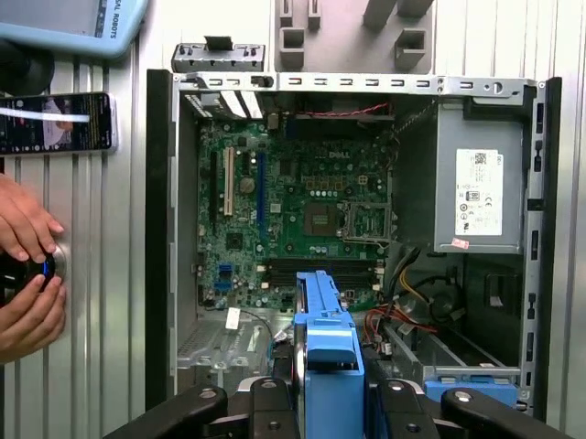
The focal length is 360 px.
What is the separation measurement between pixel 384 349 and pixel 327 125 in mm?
275

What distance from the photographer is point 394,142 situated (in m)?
0.463

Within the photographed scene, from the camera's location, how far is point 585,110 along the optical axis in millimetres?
481

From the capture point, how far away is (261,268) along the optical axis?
1.499 feet

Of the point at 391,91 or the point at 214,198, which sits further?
the point at 214,198

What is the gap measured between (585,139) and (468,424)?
1.778ft

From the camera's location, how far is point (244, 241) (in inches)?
18.59

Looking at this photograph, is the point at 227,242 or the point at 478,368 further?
the point at 227,242

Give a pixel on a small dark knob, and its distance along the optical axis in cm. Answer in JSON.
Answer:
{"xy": [41, 267], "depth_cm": 46.1}

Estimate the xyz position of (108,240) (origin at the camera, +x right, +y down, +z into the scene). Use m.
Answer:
(-0.253, 0.023, 0.493)

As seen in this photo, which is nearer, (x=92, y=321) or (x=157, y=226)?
(x=157, y=226)

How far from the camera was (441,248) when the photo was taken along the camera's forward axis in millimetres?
329

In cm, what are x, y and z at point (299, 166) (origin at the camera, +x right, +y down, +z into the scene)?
(0.9, -7.4, 46.9)

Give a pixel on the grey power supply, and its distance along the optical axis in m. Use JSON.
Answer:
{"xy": [481, 192], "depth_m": 0.327}

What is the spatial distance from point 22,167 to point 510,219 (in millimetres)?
595

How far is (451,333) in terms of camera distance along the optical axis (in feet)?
1.443

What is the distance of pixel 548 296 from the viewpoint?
31.6 cm

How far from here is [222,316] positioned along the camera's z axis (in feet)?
1.565

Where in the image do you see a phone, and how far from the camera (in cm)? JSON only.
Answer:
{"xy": [55, 123], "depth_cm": 47.7}

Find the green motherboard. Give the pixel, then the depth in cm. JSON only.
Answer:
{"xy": [293, 220], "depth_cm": 46.9}

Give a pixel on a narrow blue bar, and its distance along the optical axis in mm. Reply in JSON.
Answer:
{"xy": [329, 339], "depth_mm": 134}

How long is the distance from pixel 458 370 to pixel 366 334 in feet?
0.502
